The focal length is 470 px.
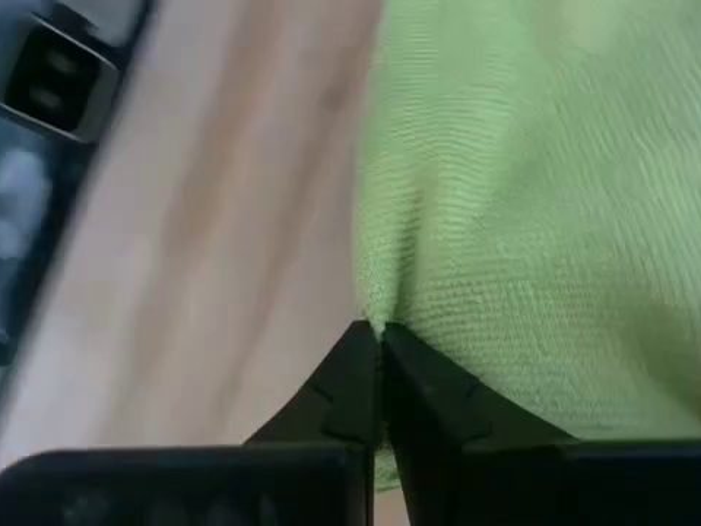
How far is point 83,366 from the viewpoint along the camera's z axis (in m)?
0.211

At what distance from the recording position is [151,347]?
0.192m

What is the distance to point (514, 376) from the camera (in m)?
0.104

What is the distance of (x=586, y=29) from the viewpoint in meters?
0.125

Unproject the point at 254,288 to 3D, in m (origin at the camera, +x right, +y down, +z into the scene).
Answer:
(-0.035, 0.009, 0.171)

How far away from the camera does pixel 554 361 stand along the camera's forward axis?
0.104 metres

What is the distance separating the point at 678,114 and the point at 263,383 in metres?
0.139

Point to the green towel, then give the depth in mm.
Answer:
(381, 298), 108 mm

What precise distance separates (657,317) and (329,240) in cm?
9.5

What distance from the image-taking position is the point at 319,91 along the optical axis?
0.583 ft

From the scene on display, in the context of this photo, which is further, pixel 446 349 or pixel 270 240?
pixel 270 240

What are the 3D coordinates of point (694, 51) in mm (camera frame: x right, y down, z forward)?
(81, -50, 112)

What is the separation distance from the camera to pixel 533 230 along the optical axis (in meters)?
0.110

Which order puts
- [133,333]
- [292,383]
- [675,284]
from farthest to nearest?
[133,333] > [292,383] > [675,284]

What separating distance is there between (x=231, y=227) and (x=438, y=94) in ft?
0.316

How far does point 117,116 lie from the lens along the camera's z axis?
24.4 centimetres

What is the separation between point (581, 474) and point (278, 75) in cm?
18.6

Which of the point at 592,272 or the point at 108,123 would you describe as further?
the point at 108,123
